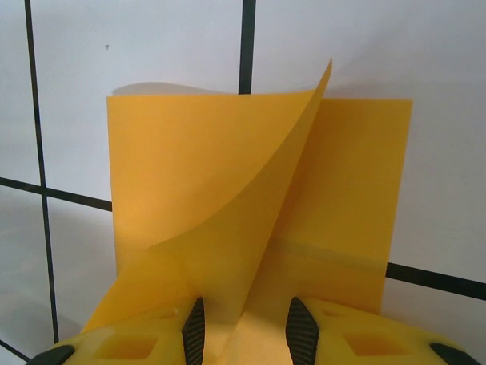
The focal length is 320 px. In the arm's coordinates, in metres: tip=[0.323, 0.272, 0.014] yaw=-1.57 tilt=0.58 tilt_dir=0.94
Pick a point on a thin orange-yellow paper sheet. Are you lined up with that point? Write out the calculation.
Thin orange-yellow paper sheet: at (255, 200)
Where the gripper would land: (257, 305)
Error right in the picture ≈ 0.001 m
Error up in the picture ≈ 0.033 m
Picture right, in the arm's axes = (cos(yaw), sin(yaw)) = (cos(-1.57), sin(-1.57)) = (0.001, -1.000)
Picture up, in the arm's axes = (-sin(yaw), cos(yaw)) = (1.000, 0.001)
Move = error right * picture right + error up * picture up = 0.001 * (0.001, -1.000) + 0.033 * (1.000, 0.001) = (0.033, -0.001) m
Goal = tip + move = (0.323, 0.272) + (0.033, -0.001) = (0.356, 0.271) m
Distance to move = sqrt(0.033^2 + (-0.001)^2) = 0.033 m
Lined up (within 0.02 m)? 0.033 >= 0.02, so no
